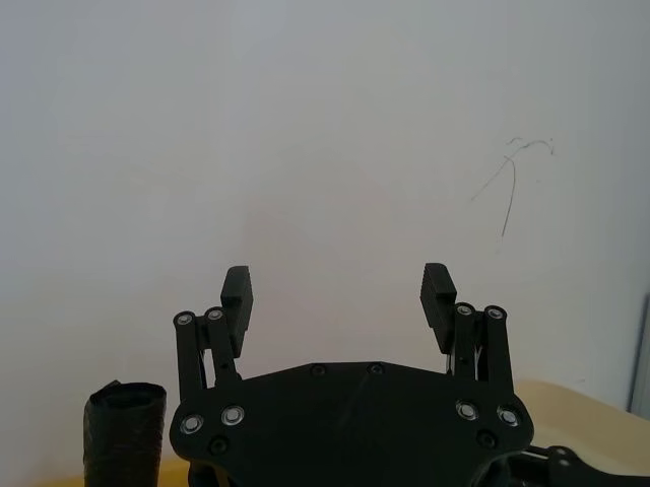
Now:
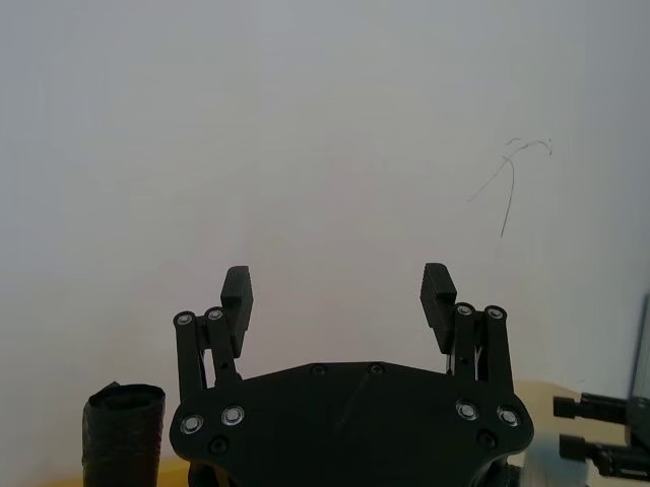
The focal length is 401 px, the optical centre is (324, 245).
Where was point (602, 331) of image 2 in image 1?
[603, 331]
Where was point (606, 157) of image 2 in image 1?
[608, 157]
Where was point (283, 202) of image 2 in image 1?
[283, 202]
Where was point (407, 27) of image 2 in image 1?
[408, 27]
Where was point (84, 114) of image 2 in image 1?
[83, 114]
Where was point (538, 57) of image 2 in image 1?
[540, 56]
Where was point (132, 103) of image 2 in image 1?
[131, 103]
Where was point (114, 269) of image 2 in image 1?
[113, 269]
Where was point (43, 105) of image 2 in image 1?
[42, 104]
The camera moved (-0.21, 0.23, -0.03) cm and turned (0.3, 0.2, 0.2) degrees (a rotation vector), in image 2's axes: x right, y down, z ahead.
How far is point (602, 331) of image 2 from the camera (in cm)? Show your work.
Match in image 1: (603, 331)
Lens distortion: small
With the camera's turn undone = (603, 331) rotated by (-0.3, -0.2, -0.2) degrees = (602, 332)
Disparity in y = 332 - 331 = 1 px, too small to triangulate
Depth by eye ≈ 74.7 cm
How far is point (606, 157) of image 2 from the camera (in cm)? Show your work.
Match in image 1: (608, 157)
Lens distortion: small
With the camera's turn undone = (608, 157) rotated by (-0.3, -0.2, -0.2) degrees = (605, 158)
Disparity in x = 605 - 606 = -1 px, too small to triangulate
Depth by eye ≈ 64.1 cm
